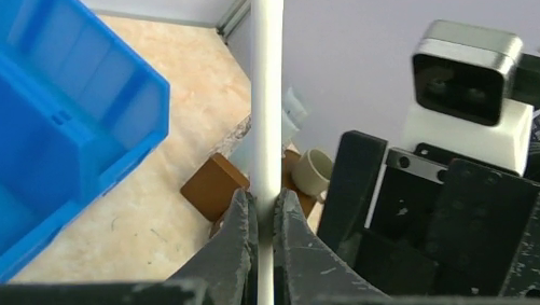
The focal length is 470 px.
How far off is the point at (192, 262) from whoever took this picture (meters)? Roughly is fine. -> About 0.09 m
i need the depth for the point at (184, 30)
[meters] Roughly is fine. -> About 0.86 m
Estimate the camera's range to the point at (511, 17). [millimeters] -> About 703 mm
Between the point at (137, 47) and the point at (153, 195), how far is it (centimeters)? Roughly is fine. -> About 28 cm
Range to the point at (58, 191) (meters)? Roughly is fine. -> About 0.43 m
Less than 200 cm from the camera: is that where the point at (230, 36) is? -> Yes
